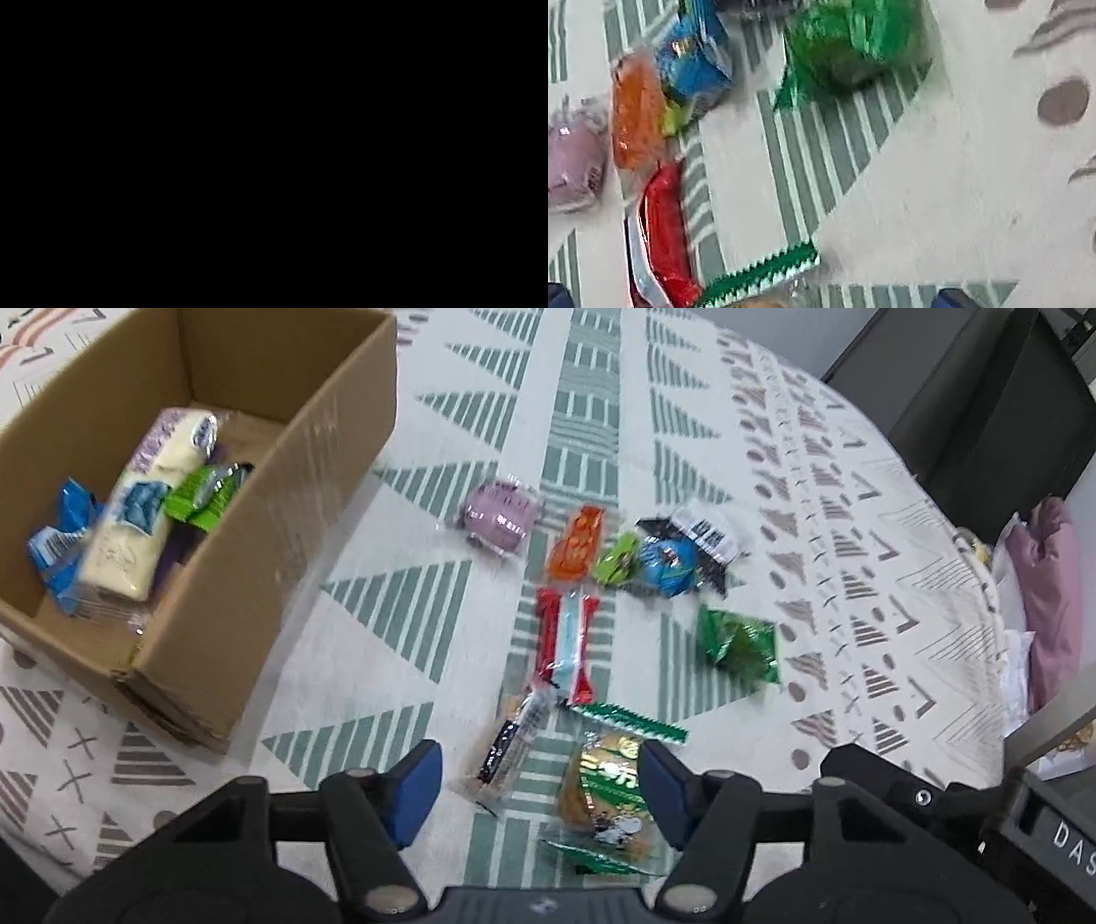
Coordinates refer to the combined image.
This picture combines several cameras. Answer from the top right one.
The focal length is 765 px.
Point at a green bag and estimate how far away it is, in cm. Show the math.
Position in the image: (858, 33)
Opposite edges: (786, 45), (923, 13)
Span in the image = √((923 - 786)² + (45 - 13)²) = 141 px
Actual span ≈ 4.8 cm
Distance = focal length × actual span / span in the image = 765 × 4.8 / 141 = 26.0 cm
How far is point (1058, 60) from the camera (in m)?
0.22
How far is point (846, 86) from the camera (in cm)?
26.8
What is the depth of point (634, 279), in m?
0.29
